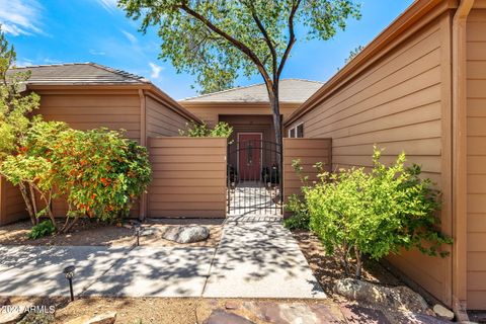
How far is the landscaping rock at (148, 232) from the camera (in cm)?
451.6
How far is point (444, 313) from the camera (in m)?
2.184
